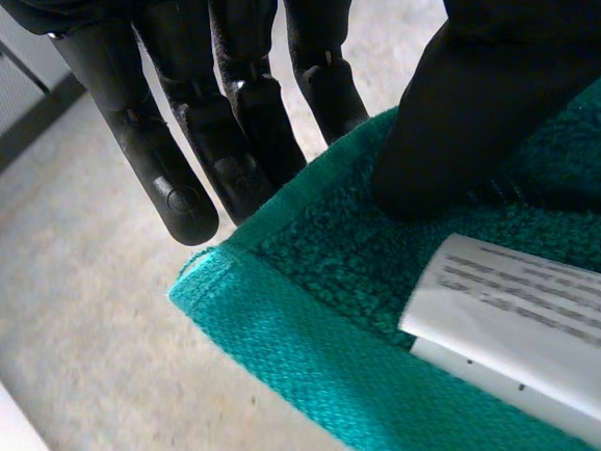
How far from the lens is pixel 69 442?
0.729 meters

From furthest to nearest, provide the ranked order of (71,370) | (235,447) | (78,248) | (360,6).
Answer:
(360,6) > (78,248) > (71,370) > (235,447)

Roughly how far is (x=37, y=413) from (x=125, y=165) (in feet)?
1.964

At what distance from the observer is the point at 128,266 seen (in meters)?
0.896

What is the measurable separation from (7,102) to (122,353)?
2.710 feet

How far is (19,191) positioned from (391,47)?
106.8 centimetres

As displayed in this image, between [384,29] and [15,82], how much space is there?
3.320ft

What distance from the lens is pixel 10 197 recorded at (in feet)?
3.664

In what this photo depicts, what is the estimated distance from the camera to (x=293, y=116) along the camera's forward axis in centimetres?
99.8

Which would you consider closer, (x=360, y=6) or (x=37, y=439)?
(x=37, y=439)

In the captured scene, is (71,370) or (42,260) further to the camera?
(42,260)

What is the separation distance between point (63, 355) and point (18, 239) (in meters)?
0.387

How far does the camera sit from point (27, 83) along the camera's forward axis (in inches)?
45.31

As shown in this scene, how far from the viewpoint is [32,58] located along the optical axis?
1.135m

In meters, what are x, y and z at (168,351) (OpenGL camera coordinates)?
(-0.251, -0.241, -0.770)

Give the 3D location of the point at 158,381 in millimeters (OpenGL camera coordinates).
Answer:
(-263, -290, -744)

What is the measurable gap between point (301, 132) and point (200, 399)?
61.2cm

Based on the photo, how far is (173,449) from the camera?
67.8 centimetres

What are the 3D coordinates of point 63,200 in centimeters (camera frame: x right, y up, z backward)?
(-61.5, 6.6, -105.8)

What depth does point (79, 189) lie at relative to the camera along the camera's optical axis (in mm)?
1063

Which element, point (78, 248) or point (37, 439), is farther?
point (78, 248)

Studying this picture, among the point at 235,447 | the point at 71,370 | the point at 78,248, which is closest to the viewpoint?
the point at 235,447

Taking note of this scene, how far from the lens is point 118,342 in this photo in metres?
0.807
